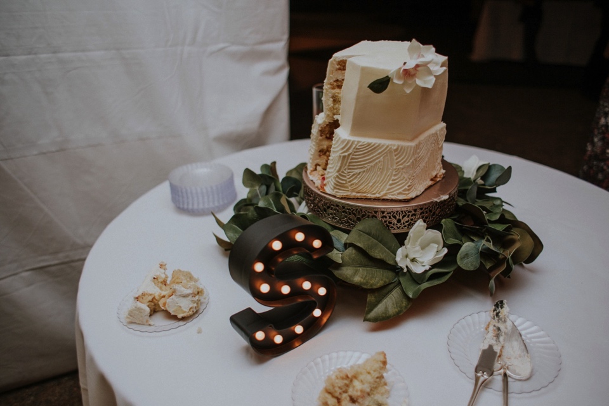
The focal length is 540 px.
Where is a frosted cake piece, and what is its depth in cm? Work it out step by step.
Position in the image: (380, 122)
Endpoints: (355, 196), (407, 42)
Span in the image = sqrt((407 - 355)^2 + (196 - 42)^2) = 163 px
Real span: about 26.9 cm
Distance = focal length * real span / span in the image = 540 * 26.9 / 163 = 89.1 cm
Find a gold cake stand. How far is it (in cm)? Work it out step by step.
Position in the image: (386, 209)
Endpoints: (309, 209), (456, 201)
Span in the image = sqrt((456 - 309)^2 + (209 - 201)^2) = 147 px
Real span: about 24.7 cm
Distance = focal length * real span / span in the image = 540 * 24.7 / 147 = 90.7 cm
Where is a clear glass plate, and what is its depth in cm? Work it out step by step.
Position in the image: (531, 338)
Endpoints: (449, 335), (559, 367)
Span in the image = sqrt((559 - 449)^2 + (367 - 335)^2) = 115 px
Real span: about 16.5 cm
Distance = focal length * real span / span in the image = 540 * 16.5 / 115 = 77.5 cm
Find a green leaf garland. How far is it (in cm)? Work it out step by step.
Position in the image: (379, 246)
Endpoints: (216, 221), (541, 248)
Span in the image = sqrt((541 - 216)^2 + (248 - 221)^2) = 326 px
Real span: about 54.3 cm
Distance = focal length * real span / span in the image = 540 * 54.3 / 326 = 89.9 cm
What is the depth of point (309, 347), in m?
0.807
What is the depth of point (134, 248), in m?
1.012
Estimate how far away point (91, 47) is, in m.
1.335
